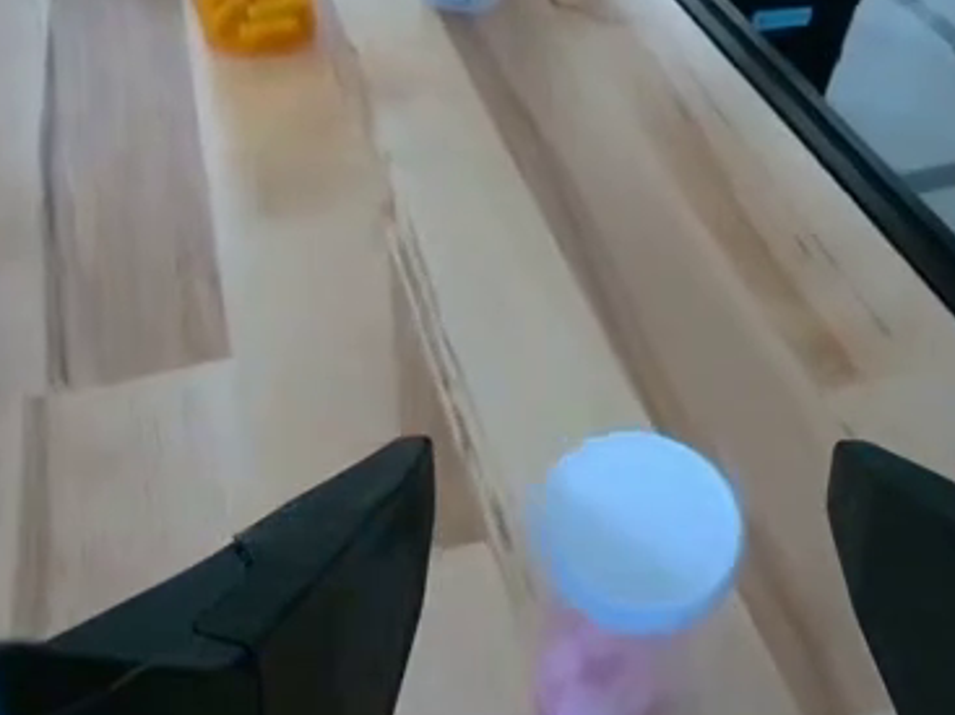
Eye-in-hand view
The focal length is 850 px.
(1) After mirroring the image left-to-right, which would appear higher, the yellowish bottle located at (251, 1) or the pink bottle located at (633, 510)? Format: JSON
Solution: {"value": "the yellowish bottle"}
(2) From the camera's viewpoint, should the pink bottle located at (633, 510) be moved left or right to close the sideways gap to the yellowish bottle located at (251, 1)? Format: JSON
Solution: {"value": "left"}
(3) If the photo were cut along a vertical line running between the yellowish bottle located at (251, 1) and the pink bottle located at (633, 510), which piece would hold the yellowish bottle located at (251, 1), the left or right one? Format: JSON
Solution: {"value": "left"}
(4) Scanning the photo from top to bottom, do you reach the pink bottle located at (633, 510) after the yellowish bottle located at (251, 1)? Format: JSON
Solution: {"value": "yes"}
